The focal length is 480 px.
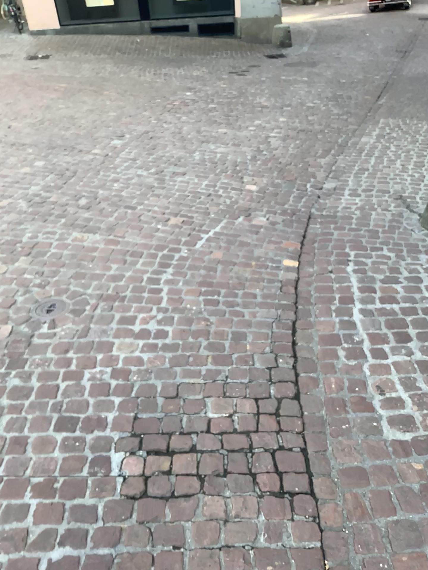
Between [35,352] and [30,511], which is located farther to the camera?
[35,352]

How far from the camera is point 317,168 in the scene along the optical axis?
15.0 ft

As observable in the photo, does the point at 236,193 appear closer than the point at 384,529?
No

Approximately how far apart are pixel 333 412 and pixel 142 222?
7.00 feet

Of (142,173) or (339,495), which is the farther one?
(142,173)

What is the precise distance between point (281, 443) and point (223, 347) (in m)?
0.62

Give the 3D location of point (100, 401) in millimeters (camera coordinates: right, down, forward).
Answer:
(-479, 491, 2035)

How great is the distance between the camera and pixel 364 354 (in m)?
2.25

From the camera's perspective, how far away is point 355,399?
2.01 metres

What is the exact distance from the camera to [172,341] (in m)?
2.38

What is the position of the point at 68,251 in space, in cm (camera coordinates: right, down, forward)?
(-96, -22, 317)

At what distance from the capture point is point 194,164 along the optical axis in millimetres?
4704

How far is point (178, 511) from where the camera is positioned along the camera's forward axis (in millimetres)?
1600

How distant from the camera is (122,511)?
1.60 m

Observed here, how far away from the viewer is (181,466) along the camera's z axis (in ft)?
5.74

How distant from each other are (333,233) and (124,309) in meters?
1.61

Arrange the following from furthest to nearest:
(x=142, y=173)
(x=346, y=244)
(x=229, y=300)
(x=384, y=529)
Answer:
(x=142, y=173) → (x=346, y=244) → (x=229, y=300) → (x=384, y=529)

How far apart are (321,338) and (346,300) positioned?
0.38 m

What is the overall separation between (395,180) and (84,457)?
11.6 ft

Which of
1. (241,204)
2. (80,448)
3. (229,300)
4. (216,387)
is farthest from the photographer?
(241,204)

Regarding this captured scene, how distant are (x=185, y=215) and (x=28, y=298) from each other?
1.40 metres

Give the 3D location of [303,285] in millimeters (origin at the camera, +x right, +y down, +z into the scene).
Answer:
(526, 1, 2815)

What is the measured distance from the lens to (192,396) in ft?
6.74
